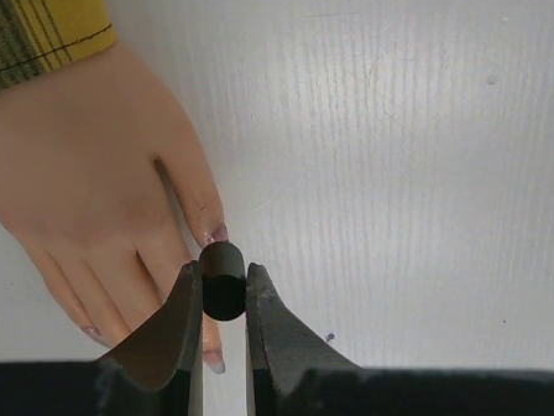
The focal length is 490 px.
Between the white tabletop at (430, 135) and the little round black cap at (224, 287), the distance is 4.8 inches.
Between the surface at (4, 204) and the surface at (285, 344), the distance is 5.6 inches.
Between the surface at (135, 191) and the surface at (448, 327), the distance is 6.6 inches.
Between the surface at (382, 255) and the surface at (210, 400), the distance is 4.6 inches.
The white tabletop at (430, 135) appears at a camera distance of 8.4 inches.
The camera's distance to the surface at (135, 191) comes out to 7.1 inches.
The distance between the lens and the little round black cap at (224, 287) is 5.5 inches.
